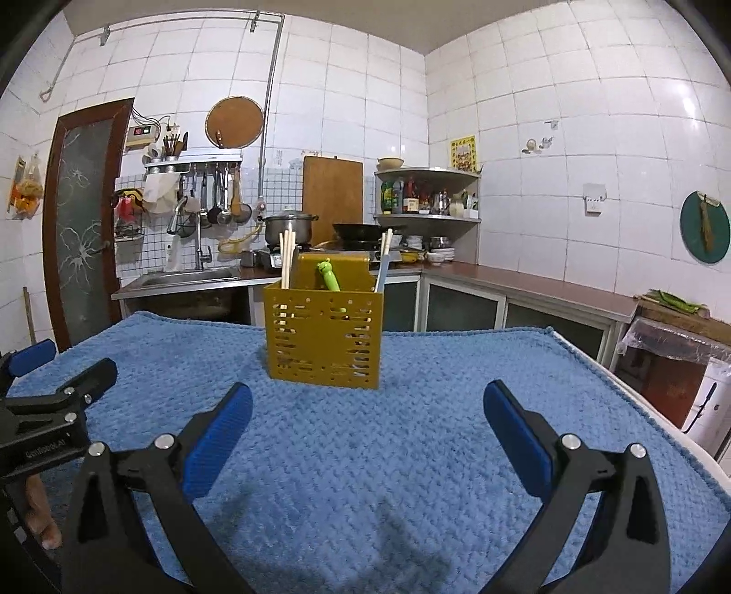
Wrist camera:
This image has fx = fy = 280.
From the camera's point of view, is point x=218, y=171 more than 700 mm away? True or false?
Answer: True
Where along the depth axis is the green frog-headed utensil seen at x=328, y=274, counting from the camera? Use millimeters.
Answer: 385 mm
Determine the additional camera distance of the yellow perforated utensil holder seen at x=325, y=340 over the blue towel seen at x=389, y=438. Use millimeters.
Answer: 85 mm
